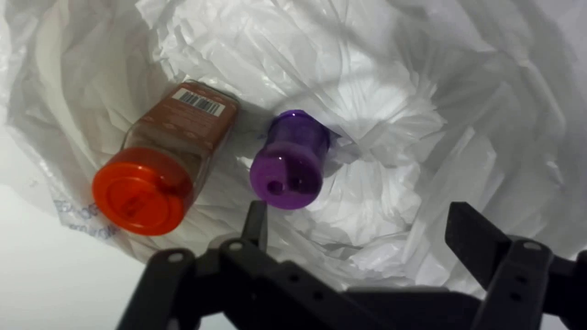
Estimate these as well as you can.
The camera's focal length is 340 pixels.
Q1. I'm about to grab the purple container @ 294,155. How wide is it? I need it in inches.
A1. 1.5 inches

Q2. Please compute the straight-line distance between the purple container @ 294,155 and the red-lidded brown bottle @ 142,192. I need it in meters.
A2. 0.081 meters

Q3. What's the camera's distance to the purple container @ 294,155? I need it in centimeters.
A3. 19.2 centimeters

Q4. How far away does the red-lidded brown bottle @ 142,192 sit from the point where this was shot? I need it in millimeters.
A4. 152 millimeters

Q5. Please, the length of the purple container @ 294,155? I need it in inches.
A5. 2.6 inches

